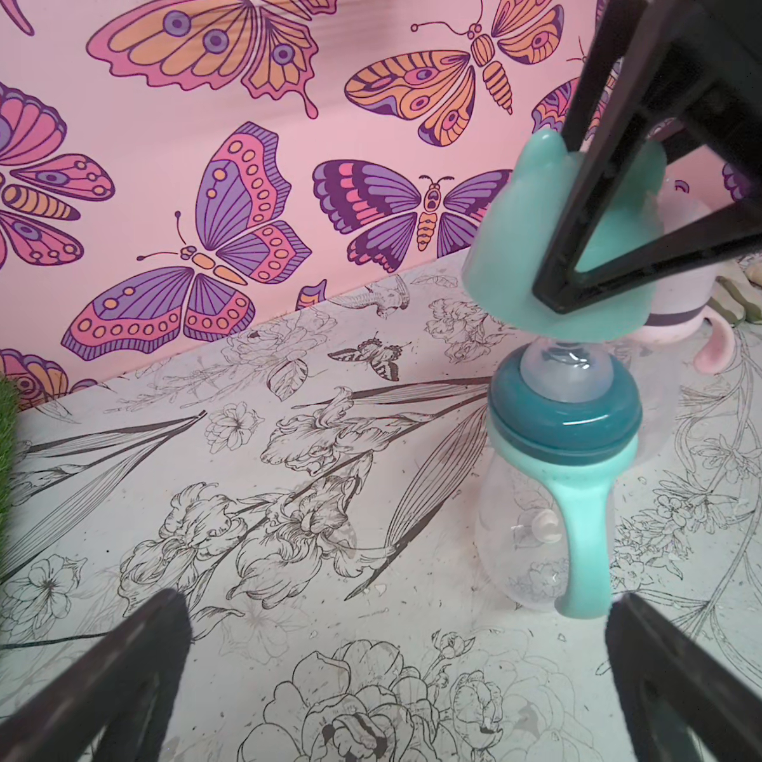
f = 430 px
The axial distance from the jaws to the pale teal eared dome cap seen at (508, 265) is 9.5 cm.
Measured sideways from the fingers, the position of the pale teal eared dome cap seen at (508, 265) is 4.0 cm to the right.
Measured along the approach axis, the fingertips are short of the pink bottle seen at (688, 308) by 17.2 cm.
Relative to the jaws, the side-to-side position of the pink bottle seen at (688, 308) is 16.6 cm to the right.
